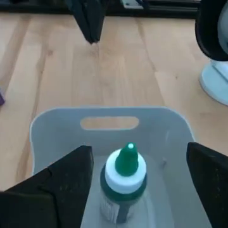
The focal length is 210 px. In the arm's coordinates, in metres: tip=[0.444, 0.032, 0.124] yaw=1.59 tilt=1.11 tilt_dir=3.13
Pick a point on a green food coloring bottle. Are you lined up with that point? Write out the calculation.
Green food coloring bottle: pixel (123, 180)
Going straight down, the gripper lands at: (137, 166)
Offset right in the picture: about -0.007 m
Offset up in the picture: about -0.004 m
Picture right, in the arm's axes = (cos(yaw), sin(yaw)) = (cos(1.59), sin(1.59)) = (-0.019, 1.000)
Picture up, in the arm's axes = (-sin(yaw), cos(yaw)) = (-1.000, -0.019)
Move = offset right * picture right + offset up * picture up = -0.007 * (-0.019, 1.000) + (-0.004) * (-1.000, -0.019) = (0.004, -0.007) m
New position = tip + move = (0.444, 0.032) + (0.004, -0.007) = (0.448, 0.025) m
Distance to move = sqrt(0.004^2 + (-0.007)^2) = 0.008 m
Lined up (within 0.02 m)? 0.008 < 0.02, so yes
